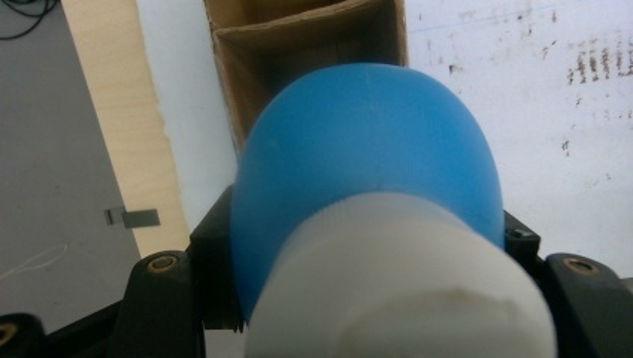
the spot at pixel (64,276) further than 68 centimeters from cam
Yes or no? Yes.
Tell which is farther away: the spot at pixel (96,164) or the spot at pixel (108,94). spot at pixel (96,164)
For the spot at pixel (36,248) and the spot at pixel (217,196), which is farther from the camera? spot at pixel (36,248)
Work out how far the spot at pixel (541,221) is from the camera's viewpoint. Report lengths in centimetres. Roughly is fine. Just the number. 35
